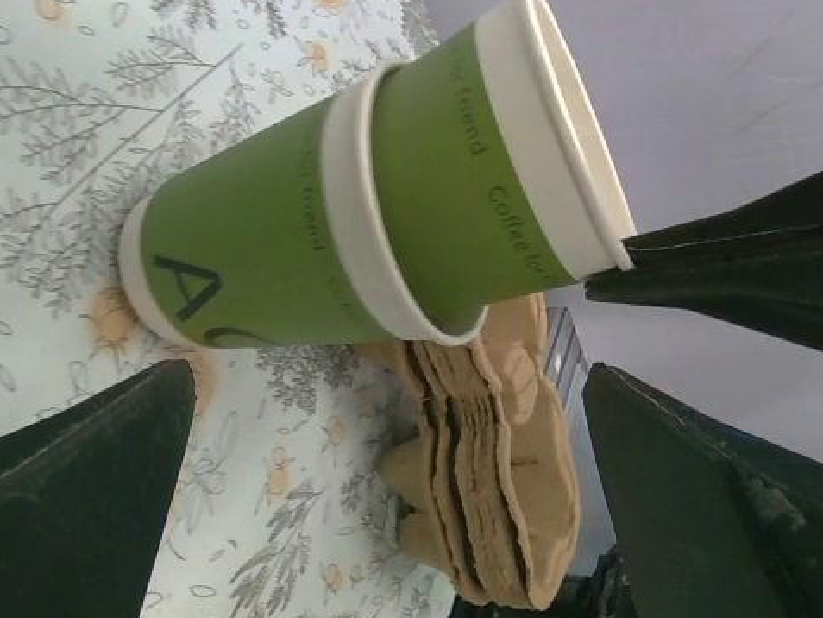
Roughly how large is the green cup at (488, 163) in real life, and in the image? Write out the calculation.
Actual span ≈ 7.1 cm
Edges: (445, 41), (533, 292)
Span in the image = √((533 − 445)² + (292 − 41)²) = 266 px
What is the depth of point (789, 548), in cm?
7.4
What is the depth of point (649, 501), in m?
0.113
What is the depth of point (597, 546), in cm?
65.6
